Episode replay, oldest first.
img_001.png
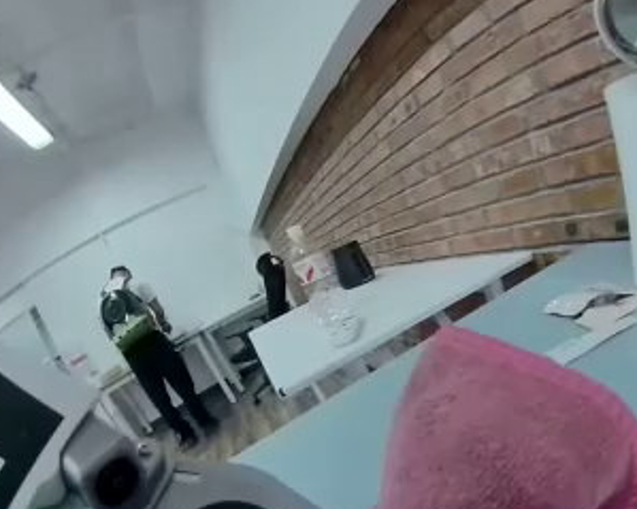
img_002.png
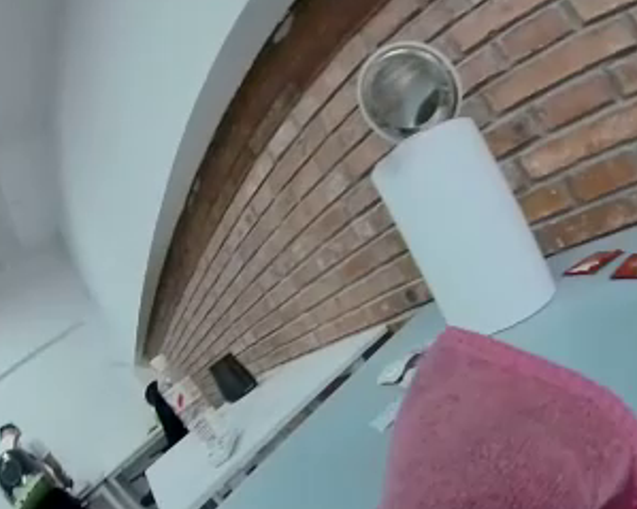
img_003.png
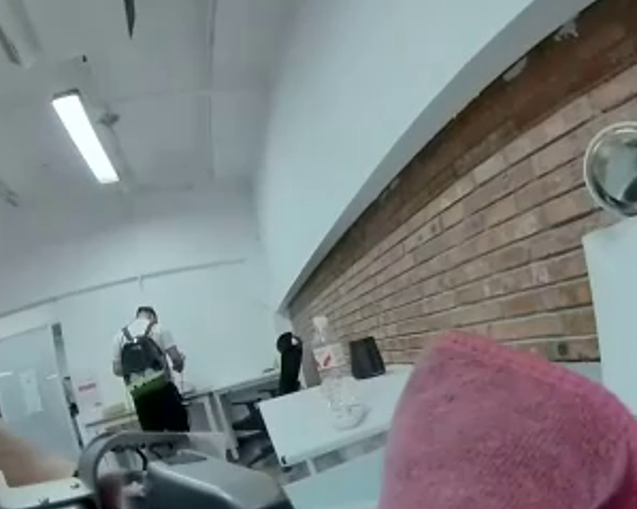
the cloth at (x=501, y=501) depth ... 49 millimetres
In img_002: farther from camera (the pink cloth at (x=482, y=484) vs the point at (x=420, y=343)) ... the point at (x=420, y=343)
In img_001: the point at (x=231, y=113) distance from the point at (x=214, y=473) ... 2536 millimetres
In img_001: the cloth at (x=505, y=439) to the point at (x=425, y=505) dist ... 26 millimetres
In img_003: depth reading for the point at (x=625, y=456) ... 45 millimetres
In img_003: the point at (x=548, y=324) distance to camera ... 576 millimetres
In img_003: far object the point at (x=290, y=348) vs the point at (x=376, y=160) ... the point at (x=290, y=348)
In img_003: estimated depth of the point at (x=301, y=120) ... 1928 millimetres
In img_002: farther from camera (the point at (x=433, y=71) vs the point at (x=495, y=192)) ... the point at (x=433, y=71)
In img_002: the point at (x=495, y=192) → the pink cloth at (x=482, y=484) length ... 308 millimetres
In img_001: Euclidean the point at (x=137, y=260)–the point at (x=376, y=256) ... 3110 millimetres
